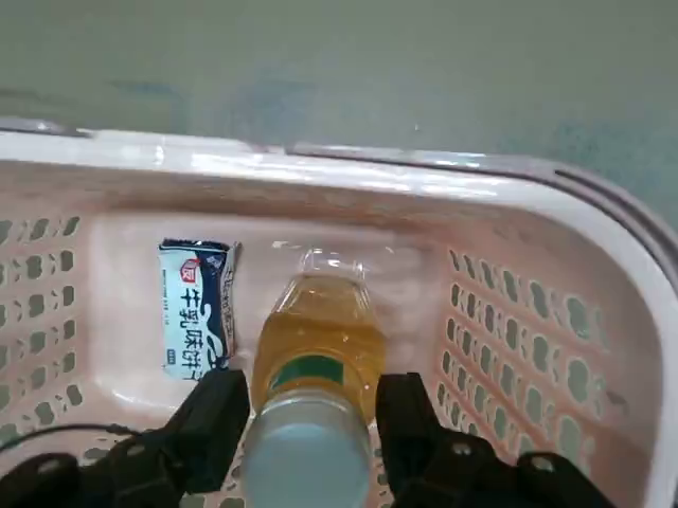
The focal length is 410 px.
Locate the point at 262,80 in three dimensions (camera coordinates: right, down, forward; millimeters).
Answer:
(-51, -113, 259)

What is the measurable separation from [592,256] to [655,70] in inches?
9.14

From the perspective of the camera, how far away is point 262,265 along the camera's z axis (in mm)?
271

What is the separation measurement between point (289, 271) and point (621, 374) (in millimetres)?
194

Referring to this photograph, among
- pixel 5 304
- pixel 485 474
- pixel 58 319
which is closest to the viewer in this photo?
pixel 485 474

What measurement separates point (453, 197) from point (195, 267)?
0.192 m

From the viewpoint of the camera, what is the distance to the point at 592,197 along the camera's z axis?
0.329ft

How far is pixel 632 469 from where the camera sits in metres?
0.115

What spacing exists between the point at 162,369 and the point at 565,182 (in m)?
0.272

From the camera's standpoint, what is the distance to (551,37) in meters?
0.255

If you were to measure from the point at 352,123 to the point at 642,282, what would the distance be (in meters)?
0.198

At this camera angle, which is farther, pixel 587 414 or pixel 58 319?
pixel 58 319

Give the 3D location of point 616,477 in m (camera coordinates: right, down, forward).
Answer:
(0.081, 0.065, 0.120)

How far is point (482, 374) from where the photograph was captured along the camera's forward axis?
8.32 inches

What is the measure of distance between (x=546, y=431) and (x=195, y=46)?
281 millimetres

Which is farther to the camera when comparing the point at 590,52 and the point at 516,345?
the point at 590,52

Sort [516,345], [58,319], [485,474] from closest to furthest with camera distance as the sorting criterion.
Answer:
1. [485,474]
2. [516,345]
3. [58,319]

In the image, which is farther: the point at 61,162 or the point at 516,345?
the point at 516,345

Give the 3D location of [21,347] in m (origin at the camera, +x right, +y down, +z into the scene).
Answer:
(-0.177, 0.049, 0.224)

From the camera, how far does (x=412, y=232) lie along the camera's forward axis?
264 millimetres

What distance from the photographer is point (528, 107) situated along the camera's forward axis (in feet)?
0.858

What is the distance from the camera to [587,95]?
26.0 centimetres

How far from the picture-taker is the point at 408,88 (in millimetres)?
260
